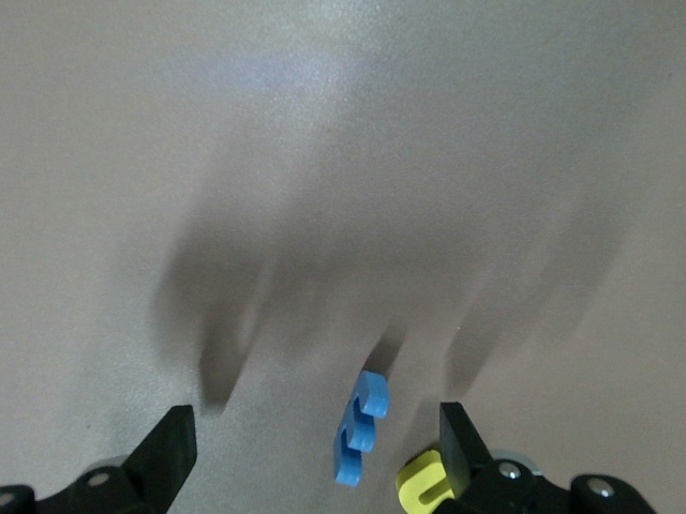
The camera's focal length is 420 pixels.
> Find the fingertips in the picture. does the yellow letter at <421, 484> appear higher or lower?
lower
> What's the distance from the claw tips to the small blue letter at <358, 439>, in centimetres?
2.8 centimetres
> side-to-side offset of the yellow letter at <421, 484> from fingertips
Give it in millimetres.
41 millimetres to the right
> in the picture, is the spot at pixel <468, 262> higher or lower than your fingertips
higher
